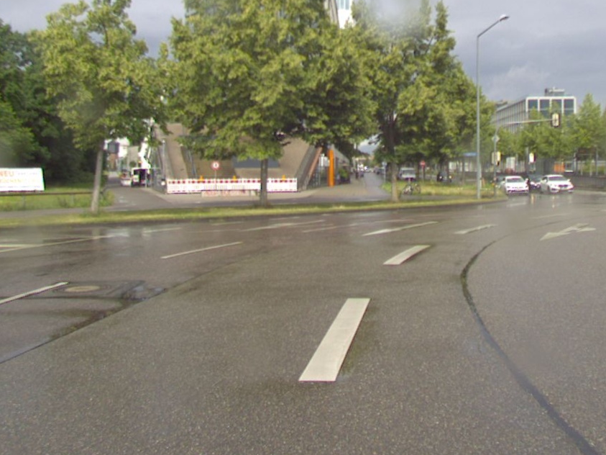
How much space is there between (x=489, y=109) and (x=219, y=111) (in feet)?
128

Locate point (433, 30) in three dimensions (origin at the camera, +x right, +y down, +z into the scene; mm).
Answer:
(7047, -10323, 37798)

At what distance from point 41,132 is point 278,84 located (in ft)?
172

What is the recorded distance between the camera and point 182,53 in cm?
2969

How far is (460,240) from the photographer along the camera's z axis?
15.4 m

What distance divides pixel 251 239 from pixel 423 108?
21.9 m

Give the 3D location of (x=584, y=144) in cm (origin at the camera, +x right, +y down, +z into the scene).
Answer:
(2554, -729, 6342)

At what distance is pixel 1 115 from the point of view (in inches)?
2385

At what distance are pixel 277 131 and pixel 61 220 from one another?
34.7 ft

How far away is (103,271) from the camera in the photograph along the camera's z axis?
1143 centimetres

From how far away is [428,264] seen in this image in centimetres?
1078

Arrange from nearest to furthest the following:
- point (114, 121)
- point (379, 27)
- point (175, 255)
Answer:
point (175, 255)
point (114, 121)
point (379, 27)

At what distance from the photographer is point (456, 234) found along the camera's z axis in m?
16.5

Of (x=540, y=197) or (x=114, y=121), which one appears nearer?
(x=114, y=121)

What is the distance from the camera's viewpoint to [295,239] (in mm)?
16470

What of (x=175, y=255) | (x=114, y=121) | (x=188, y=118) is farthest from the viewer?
(x=188, y=118)

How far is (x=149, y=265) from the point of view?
12.1m

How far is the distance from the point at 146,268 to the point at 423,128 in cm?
2638

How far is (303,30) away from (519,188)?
2693 centimetres

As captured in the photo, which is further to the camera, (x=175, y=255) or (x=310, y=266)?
(x=175, y=255)

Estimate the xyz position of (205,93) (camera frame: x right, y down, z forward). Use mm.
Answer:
(-4145, -5566, 30585)

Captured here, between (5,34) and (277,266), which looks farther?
(5,34)

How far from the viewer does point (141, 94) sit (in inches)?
1015
